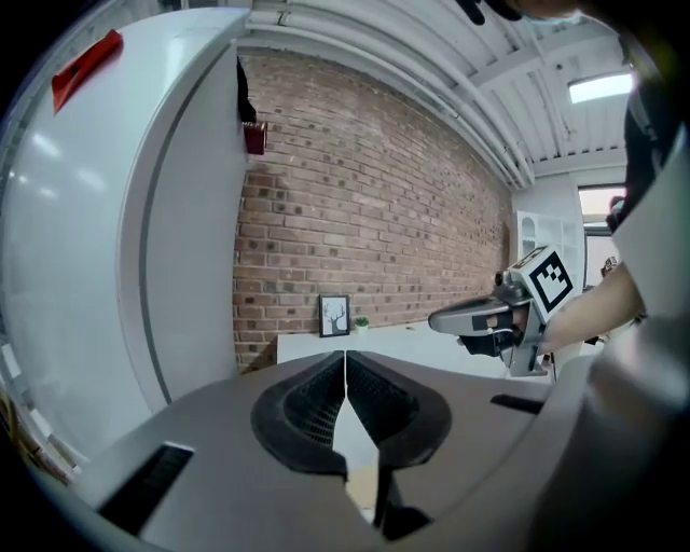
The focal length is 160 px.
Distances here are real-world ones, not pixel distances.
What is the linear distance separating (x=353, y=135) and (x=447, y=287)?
125.0 cm

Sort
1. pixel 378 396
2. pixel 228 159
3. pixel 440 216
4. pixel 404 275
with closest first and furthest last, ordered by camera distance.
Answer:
pixel 378 396
pixel 228 159
pixel 404 275
pixel 440 216

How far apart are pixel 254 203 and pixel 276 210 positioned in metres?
0.101

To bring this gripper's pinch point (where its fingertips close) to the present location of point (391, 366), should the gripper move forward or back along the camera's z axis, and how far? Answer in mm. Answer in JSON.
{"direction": "back", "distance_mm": 29}

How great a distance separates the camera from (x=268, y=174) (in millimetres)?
633

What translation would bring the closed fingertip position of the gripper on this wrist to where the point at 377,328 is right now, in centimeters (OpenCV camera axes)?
(18.7, 25.9, 80.4)

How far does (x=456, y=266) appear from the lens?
1.204 metres

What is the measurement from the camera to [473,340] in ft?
0.627

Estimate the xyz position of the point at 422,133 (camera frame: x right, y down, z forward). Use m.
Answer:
(0.606, -1.104, 0.967)

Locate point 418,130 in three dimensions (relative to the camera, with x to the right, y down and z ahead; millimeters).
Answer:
(573, -1107, 953)

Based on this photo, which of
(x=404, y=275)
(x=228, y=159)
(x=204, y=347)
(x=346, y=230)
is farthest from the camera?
(x=404, y=275)

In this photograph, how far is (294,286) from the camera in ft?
2.391

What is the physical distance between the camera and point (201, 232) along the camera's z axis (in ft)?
0.881

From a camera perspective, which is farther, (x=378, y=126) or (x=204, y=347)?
(x=378, y=126)

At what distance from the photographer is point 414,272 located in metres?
1.007

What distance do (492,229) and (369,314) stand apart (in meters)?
1.861

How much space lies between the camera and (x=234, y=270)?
2.034 ft

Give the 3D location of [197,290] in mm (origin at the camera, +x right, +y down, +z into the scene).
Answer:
(-302, 33, 272)

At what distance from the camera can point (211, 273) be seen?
35.1 cm

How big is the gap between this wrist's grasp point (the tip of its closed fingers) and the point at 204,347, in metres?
0.383

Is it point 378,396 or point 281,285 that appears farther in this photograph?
point 281,285

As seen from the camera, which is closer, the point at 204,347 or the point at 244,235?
the point at 204,347

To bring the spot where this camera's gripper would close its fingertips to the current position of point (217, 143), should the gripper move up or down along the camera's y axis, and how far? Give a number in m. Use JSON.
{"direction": "up", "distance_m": 0.332}

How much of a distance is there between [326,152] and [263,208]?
0.430 metres

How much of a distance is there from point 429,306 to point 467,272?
1.943 ft

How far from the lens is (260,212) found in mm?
639

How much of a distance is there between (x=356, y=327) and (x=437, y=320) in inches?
26.13
